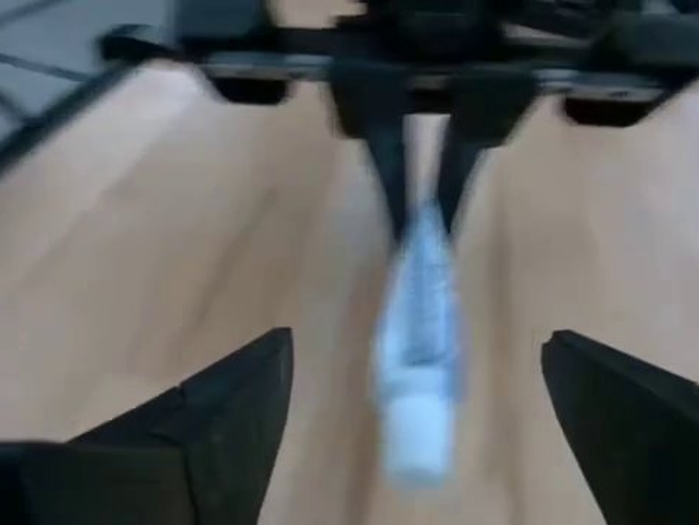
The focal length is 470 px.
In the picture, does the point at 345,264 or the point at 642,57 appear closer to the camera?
the point at 642,57

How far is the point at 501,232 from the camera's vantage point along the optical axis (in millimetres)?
236

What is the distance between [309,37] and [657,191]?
0.24 m

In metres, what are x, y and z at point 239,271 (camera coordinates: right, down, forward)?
(-0.044, 0.004, 0.194)

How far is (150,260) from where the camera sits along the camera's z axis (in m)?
0.19

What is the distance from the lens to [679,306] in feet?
0.71

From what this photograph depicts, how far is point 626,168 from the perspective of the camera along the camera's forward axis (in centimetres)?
29.9

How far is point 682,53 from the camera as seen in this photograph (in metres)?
0.14

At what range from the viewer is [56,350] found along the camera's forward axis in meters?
0.16

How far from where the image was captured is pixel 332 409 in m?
0.16

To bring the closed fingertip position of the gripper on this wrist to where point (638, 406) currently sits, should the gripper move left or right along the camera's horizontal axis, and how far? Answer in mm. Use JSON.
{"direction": "right", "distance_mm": 30}

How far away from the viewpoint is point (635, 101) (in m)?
0.17

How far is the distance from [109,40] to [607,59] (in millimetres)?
297

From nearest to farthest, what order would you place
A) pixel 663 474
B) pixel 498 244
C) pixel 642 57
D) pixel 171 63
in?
pixel 663 474
pixel 642 57
pixel 498 244
pixel 171 63

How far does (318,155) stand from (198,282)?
0.10m

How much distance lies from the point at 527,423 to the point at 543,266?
8.5 centimetres

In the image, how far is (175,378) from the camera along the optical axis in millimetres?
159

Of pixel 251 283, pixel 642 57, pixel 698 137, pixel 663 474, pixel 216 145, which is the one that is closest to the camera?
pixel 663 474

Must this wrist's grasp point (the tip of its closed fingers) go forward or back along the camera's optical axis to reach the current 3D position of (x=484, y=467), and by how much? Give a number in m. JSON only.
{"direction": "forward", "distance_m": 0.045}

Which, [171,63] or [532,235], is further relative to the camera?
[171,63]

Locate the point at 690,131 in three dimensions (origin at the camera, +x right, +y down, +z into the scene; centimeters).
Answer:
(26.2, -10.0, 35.2)

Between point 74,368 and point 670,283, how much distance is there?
0.849 ft

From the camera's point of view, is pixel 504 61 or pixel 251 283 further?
pixel 251 283

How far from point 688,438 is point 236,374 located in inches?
2.70

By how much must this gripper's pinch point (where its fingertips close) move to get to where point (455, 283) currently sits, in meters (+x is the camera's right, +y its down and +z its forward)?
(0.031, -0.010, 0.099)

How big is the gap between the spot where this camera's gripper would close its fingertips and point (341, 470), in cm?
6.1

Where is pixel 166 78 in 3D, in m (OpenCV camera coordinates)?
(-0.110, -0.111, 0.293)
